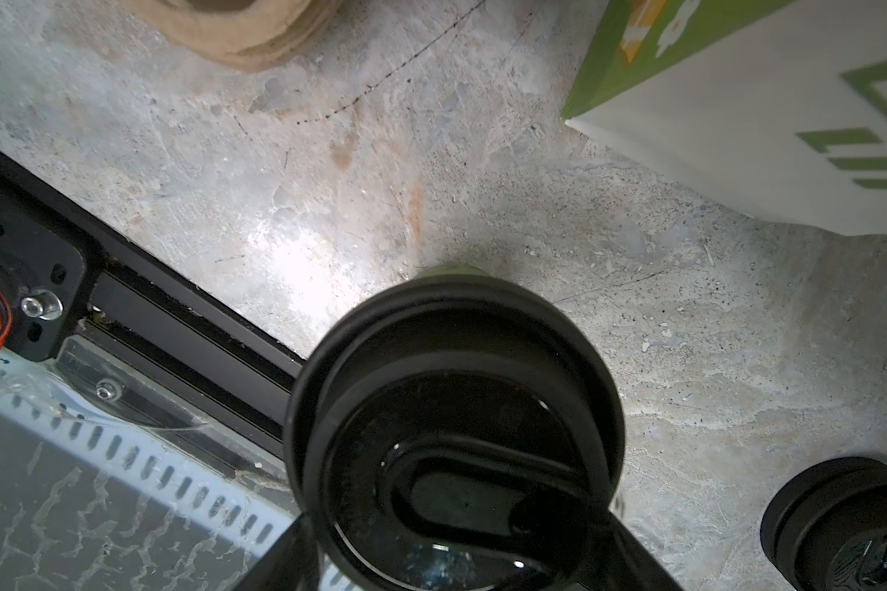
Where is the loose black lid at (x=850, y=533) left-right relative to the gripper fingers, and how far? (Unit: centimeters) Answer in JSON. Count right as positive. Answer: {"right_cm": 22.1}
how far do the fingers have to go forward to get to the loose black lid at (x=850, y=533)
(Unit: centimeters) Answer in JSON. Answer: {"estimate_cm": 7.1}
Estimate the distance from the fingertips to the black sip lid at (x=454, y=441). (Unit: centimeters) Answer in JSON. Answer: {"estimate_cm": 3.0}
